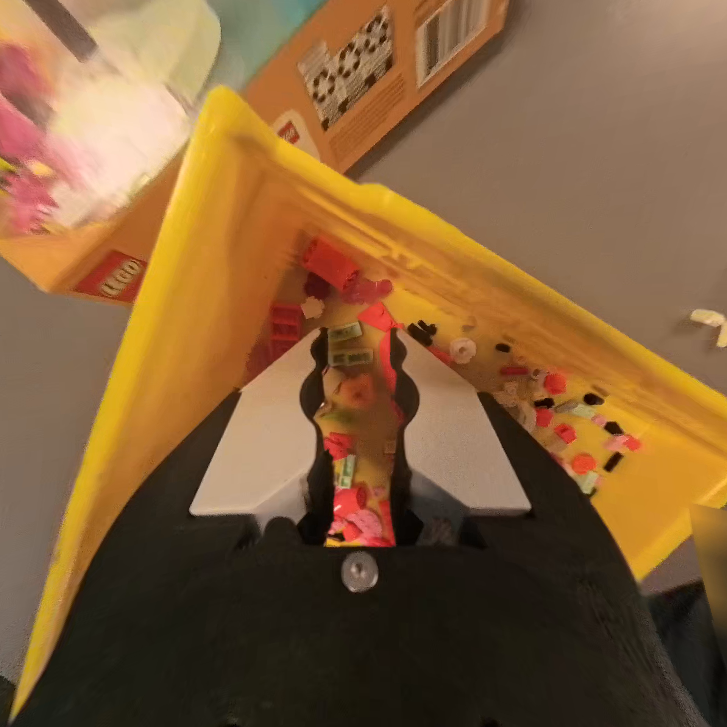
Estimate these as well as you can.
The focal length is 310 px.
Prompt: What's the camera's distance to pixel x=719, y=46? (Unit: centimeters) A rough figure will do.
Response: approx. 14 cm

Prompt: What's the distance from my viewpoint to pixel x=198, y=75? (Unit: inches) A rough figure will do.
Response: approx. 3 in

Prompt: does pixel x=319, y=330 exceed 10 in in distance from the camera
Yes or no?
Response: no

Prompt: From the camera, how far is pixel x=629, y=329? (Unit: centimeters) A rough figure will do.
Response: approx. 19 cm

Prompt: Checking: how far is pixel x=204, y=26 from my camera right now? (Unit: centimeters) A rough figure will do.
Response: approx. 8 cm

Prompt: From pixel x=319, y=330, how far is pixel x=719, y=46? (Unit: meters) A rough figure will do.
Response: approx. 0.23 m

